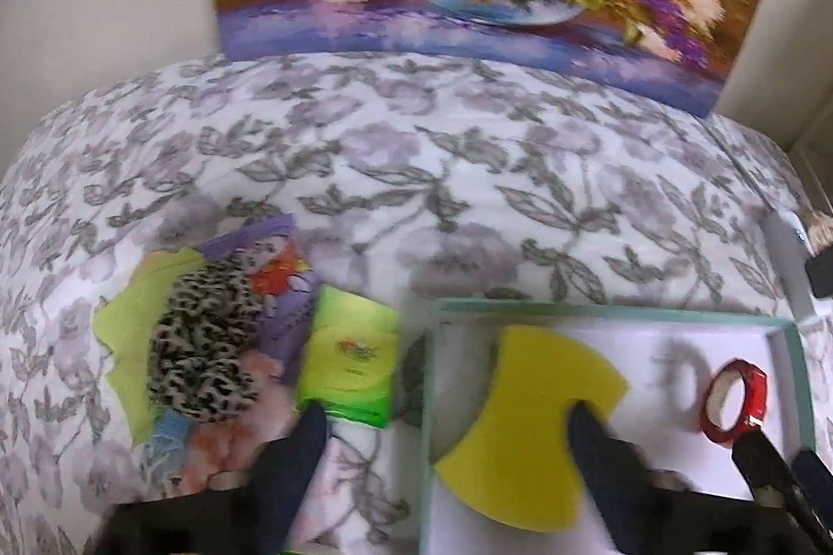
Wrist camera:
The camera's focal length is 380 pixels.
Which direction, as seen by the camera, would carry the yellow sponge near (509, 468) away from the green tissue pack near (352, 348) rather than toward it: right or left? right
With a gradient filter shading the upper part of the frame, which of the green tissue pack or the flower painting receives heavier shading? the flower painting
If this photo were flipped top-to-bottom, would the flower painting be to the right or left of the green tissue pack? right
